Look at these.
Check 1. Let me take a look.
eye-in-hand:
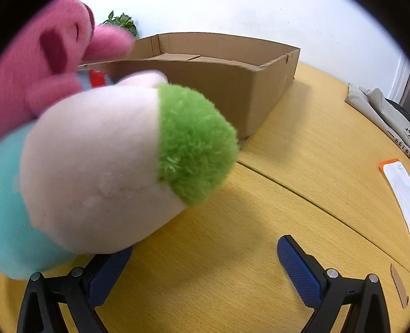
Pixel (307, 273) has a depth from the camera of 63 millimeters.
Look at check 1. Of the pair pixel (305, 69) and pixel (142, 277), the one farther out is pixel (305, 69).
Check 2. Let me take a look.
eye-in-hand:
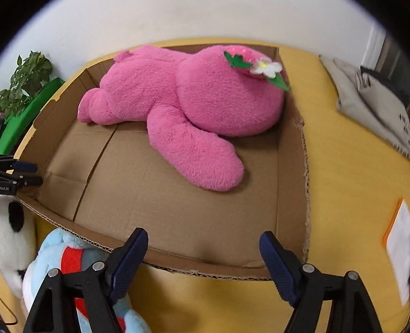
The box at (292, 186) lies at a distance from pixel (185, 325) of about 178 millimeters.
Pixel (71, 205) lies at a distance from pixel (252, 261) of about 260 millimeters.
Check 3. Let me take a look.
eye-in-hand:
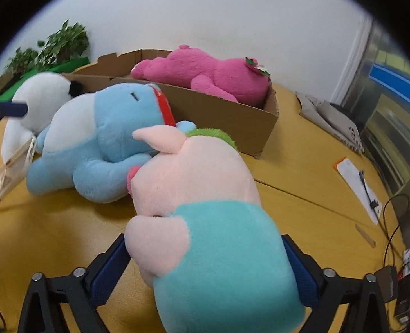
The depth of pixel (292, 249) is 82 millimeters.
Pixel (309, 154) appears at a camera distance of 332 millimeters.
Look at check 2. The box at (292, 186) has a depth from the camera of 145 millimeters.
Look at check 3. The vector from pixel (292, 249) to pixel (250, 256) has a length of 31 millimeters.
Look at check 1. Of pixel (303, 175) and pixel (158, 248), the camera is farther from pixel (303, 175).
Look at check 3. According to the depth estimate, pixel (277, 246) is 82 millimeters from the camera.
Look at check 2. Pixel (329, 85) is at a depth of 324 millimeters.
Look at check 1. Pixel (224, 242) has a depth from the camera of 114 millimeters.
